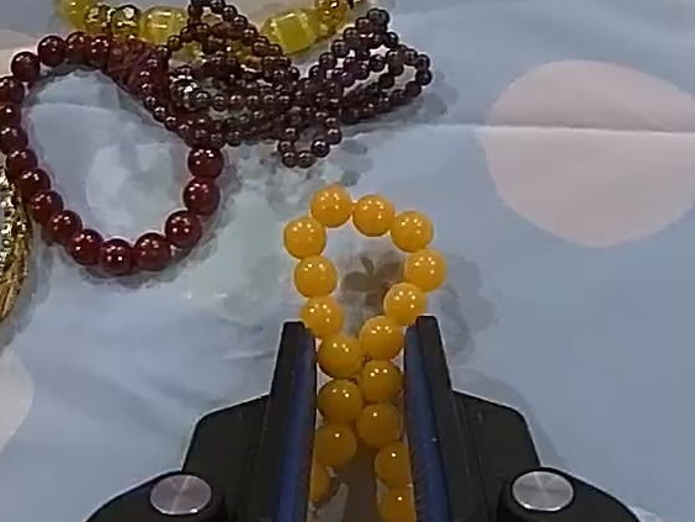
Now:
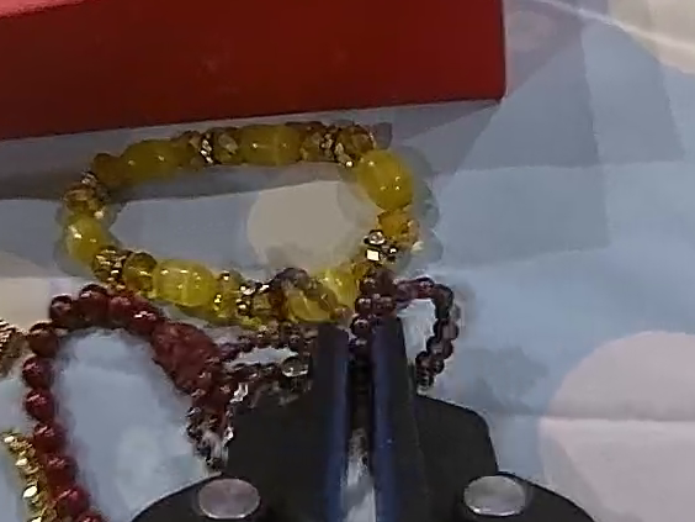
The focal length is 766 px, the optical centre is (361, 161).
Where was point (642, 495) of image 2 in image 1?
[574, 183]
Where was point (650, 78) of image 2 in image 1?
out of view
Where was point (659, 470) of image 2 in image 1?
[592, 163]
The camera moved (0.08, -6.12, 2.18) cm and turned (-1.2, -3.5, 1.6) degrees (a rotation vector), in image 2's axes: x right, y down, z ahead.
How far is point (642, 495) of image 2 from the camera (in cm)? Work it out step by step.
Match in image 1: (574, 183)
Lens distortion: too large to triangulate
Estimated depth ≈ 12.4 cm
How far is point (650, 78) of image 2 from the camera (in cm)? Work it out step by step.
Match in image 1: out of view, so can't triangulate
Estimated depth ≈ 16.9 cm
